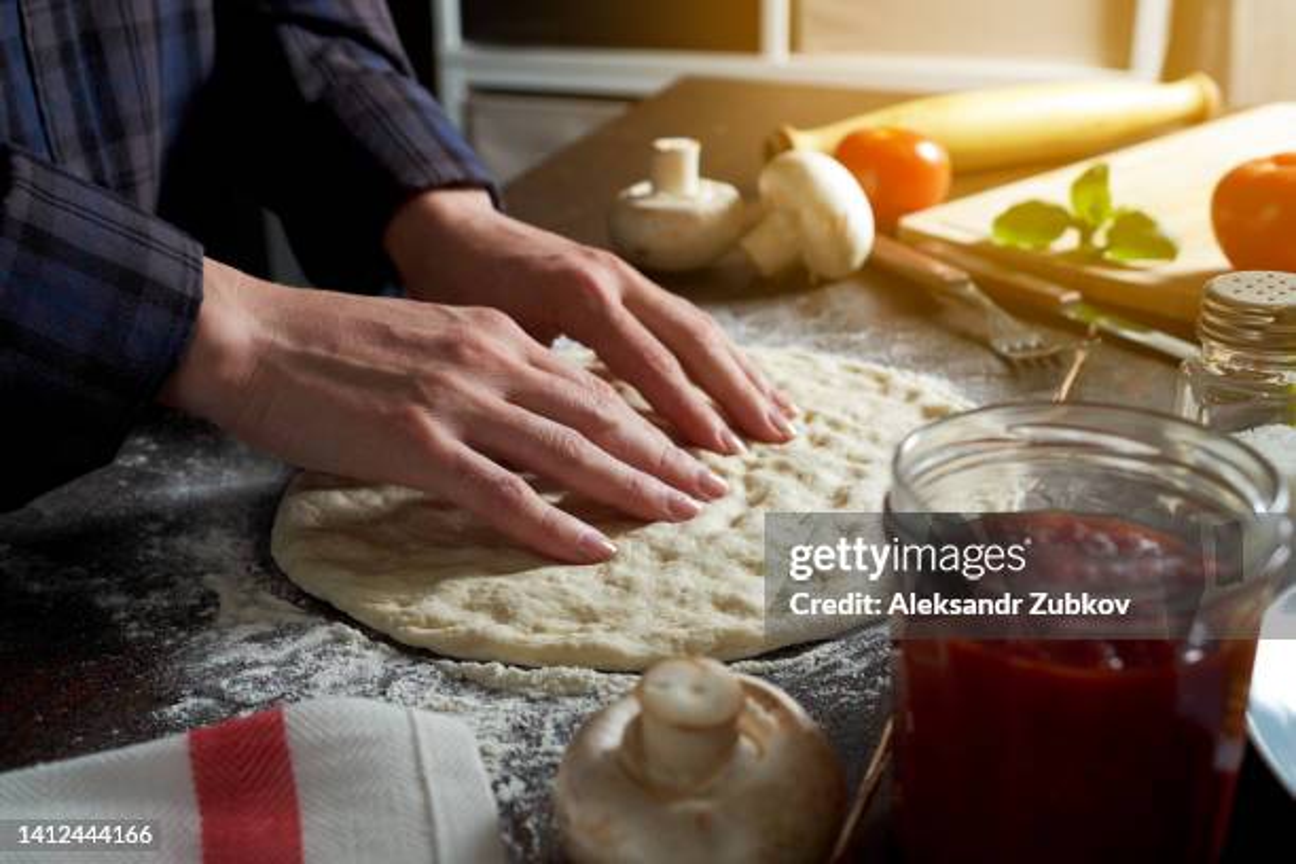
distance from camera to the white button mushroom at (676, 212) (m)?
1.057 m.
Point (100, 445) and the fork: which of them is farther from the lens?
The fork.
Estimate depth: the orange tomato at (896, 170). (in m)
1.108 m.
